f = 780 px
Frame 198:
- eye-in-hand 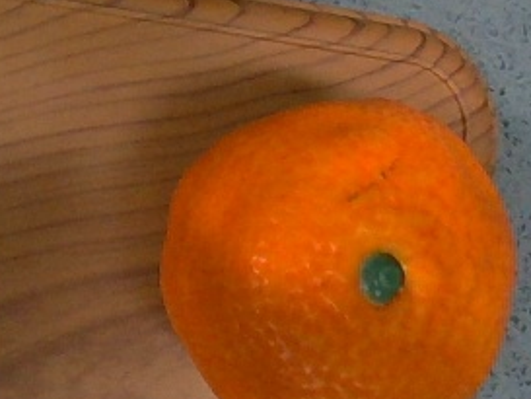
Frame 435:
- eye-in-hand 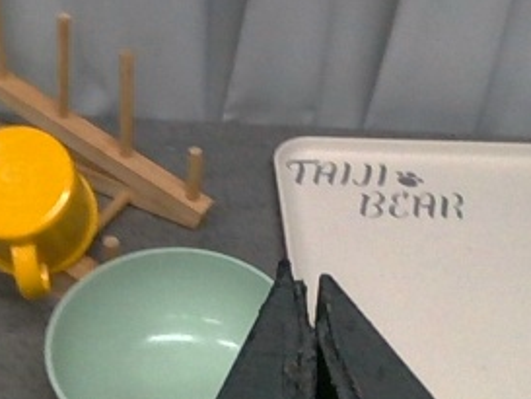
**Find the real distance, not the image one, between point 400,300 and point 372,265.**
3.6 cm

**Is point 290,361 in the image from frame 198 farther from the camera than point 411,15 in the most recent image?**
no

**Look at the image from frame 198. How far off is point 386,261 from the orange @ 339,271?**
0.9 cm

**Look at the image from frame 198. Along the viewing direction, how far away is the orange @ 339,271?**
13.6 cm

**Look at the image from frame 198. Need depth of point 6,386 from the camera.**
18.7 cm

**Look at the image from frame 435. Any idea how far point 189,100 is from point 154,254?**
24.4 cm

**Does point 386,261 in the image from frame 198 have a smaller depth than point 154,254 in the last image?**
yes

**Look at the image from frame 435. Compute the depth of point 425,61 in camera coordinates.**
65.2 cm

